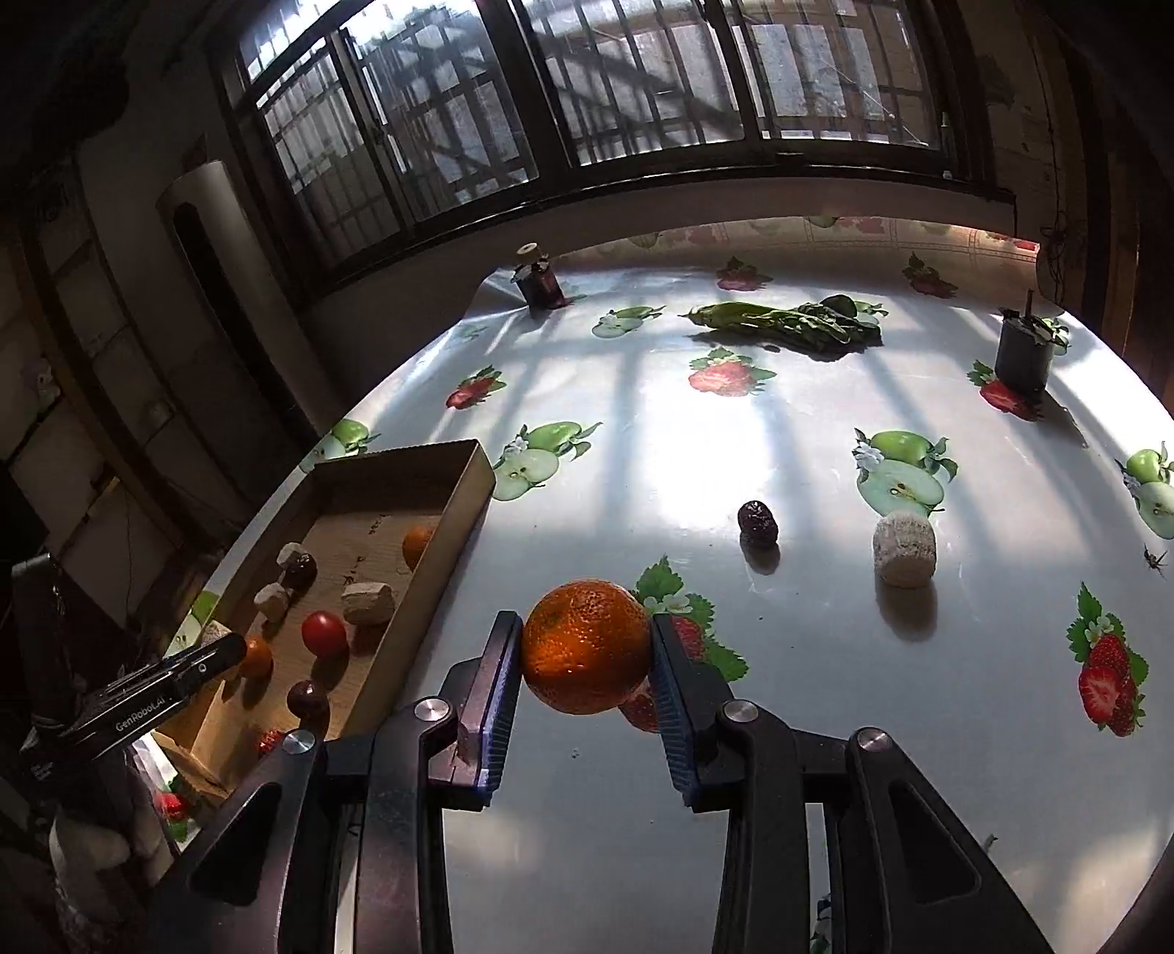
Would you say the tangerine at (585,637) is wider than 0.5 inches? Yes.
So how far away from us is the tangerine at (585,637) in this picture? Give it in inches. 4 inches.
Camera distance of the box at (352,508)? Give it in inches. 15 inches.
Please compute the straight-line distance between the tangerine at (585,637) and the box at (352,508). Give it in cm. 34 centimeters.
